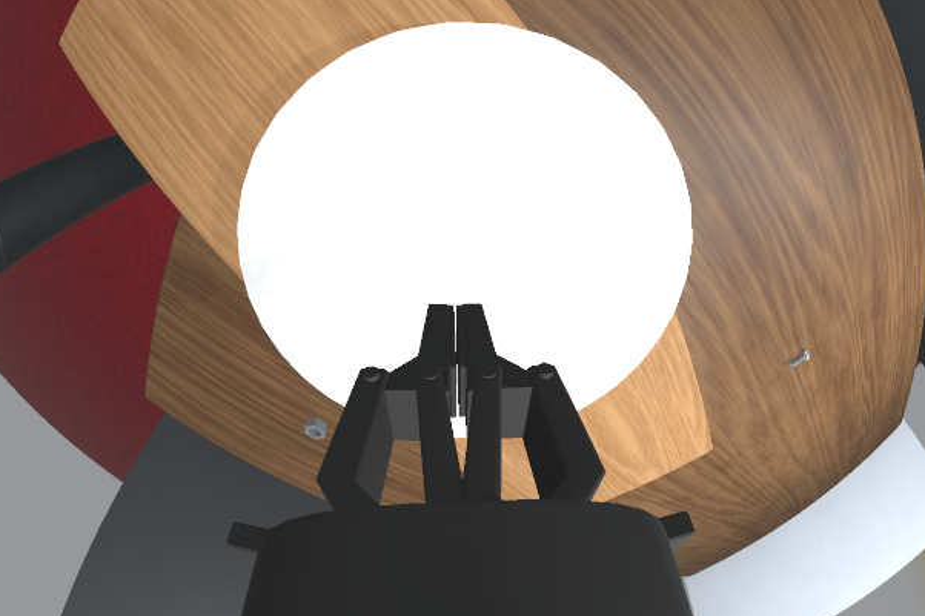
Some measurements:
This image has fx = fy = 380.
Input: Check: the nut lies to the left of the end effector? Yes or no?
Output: Yes
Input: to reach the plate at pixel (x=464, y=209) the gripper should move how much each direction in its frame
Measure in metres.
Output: 0.006 m to the right / 0.024 m up / 0.061 m forward
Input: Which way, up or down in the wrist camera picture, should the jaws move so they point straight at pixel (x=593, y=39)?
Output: Up
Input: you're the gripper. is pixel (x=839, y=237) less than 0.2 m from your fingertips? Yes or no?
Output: No
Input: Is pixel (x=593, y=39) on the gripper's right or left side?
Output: Right
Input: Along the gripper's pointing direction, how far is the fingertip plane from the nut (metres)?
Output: 0.070 m
